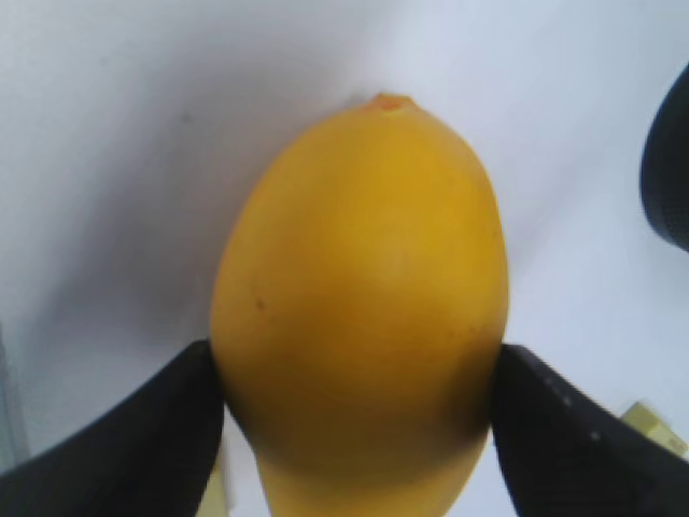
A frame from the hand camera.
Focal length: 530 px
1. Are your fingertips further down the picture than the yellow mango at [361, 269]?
yes
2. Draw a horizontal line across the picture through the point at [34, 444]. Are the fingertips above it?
yes
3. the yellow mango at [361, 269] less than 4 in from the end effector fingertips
yes
